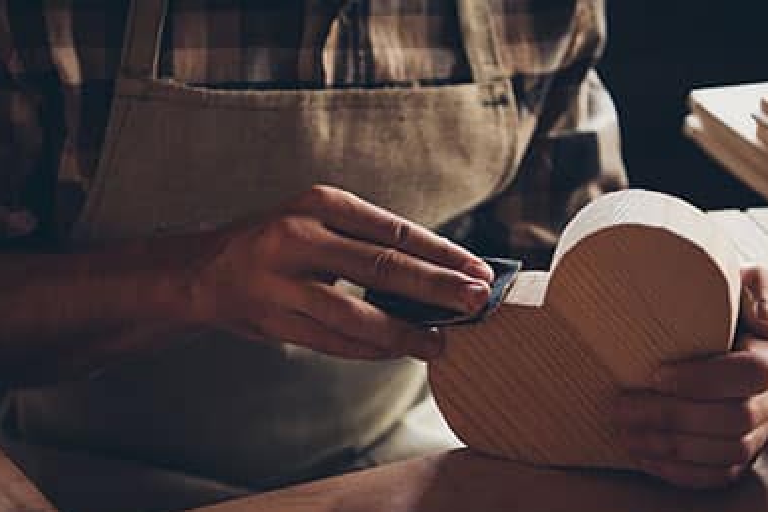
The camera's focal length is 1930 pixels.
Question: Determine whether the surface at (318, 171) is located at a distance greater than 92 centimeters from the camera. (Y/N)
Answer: Y

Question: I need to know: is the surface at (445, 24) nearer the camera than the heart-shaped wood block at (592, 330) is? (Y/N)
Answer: N

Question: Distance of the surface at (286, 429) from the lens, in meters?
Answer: 1.488 meters

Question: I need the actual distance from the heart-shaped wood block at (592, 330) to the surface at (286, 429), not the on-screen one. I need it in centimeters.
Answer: 48.2 centimeters

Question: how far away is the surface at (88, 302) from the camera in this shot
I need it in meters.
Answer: 1.269 meters

